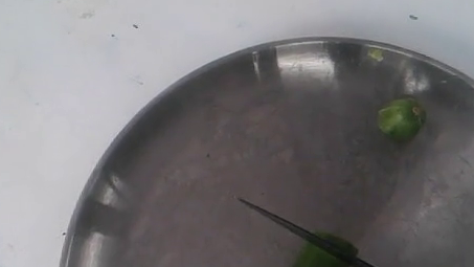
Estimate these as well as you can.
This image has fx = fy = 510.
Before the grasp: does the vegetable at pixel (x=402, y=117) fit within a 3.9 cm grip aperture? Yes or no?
yes
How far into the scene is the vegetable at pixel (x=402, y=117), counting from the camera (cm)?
~27.5 cm
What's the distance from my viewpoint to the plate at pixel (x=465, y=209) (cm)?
~26.7 cm
